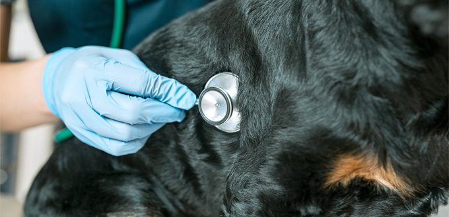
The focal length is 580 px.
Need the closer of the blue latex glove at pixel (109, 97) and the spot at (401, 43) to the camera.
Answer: spot at (401, 43)
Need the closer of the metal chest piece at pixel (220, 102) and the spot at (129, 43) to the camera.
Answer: metal chest piece at pixel (220, 102)
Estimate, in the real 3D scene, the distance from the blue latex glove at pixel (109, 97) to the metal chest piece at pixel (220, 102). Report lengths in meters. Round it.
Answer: 0.10
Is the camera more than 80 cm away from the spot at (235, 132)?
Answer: no
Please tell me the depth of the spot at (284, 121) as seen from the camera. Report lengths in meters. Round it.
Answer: 0.41
